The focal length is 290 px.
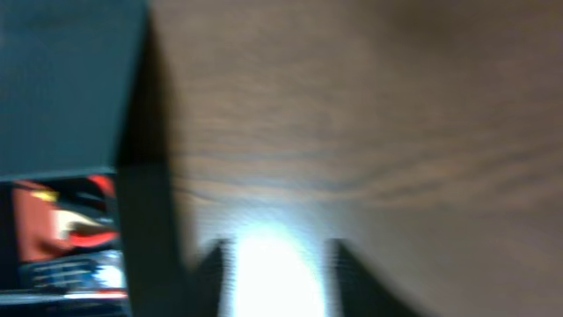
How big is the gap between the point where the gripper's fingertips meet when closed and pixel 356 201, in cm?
18.8

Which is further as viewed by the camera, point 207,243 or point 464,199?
point 207,243

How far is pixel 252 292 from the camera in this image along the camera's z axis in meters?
0.298

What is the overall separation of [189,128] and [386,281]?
0.246 meters

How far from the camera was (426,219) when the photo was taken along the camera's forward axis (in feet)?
0.844

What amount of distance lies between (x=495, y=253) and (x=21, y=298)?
0.484 metres

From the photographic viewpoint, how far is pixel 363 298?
0.058m

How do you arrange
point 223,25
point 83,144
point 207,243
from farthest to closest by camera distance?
point 207,243 → point 223,25 → point 83,144

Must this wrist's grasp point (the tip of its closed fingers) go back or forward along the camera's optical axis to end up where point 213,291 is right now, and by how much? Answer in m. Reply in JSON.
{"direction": "back", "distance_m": 0.029}

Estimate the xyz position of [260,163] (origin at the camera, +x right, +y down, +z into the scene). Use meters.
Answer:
(-0.018, 0.006, 0.283)

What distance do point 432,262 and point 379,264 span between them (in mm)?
47

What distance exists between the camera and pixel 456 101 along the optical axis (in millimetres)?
244

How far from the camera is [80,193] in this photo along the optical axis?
0.319 m

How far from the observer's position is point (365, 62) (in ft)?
0.838

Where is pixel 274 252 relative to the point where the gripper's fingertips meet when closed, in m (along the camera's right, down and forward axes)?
(-0.004, 0.061, 0.194)

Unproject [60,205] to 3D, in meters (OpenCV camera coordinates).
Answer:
(-0.247, 0.055, 0.319)

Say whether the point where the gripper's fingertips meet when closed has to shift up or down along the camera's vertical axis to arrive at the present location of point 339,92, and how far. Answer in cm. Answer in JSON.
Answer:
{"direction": "up", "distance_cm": 9.5}

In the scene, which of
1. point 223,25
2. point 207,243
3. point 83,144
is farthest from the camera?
point 207,243

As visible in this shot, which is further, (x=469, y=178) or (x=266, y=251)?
(x=266, y=251)

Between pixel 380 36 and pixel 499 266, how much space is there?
22.8 cm

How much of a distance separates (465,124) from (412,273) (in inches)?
5.61

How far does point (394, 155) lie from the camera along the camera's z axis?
0.258 m

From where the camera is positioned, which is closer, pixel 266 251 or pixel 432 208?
pixel 432 208

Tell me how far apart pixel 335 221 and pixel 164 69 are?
0.758 ft

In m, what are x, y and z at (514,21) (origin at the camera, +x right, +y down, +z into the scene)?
(0.191, -0.110, 0.230)

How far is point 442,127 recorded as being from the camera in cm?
24.8

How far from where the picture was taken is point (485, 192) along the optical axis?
24.6 centimetres
